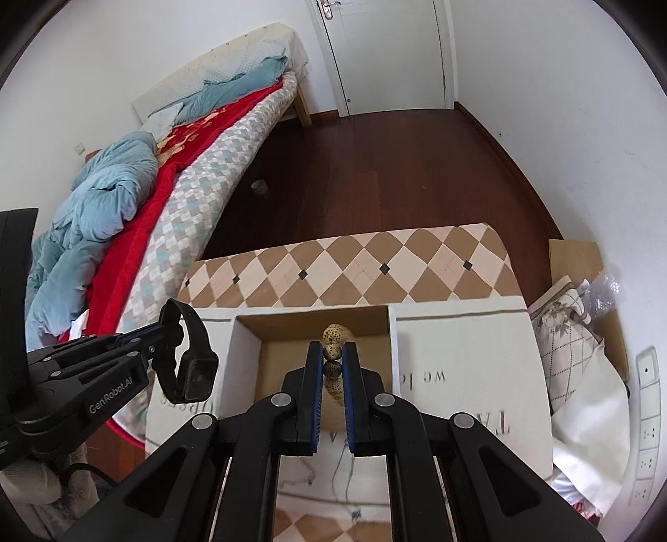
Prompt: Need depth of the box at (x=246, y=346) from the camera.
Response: 29.8 centimetres

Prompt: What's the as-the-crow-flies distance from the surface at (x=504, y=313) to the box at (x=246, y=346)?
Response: 33.1 centimetres

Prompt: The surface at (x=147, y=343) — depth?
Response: 13.4 centimetres

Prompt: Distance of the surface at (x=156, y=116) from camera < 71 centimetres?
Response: no

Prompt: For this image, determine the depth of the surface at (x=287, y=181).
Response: 136.9 centimetres

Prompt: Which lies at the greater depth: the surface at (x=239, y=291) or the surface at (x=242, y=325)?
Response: the surface at (x=239, y=291)

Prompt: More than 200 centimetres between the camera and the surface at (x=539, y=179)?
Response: no

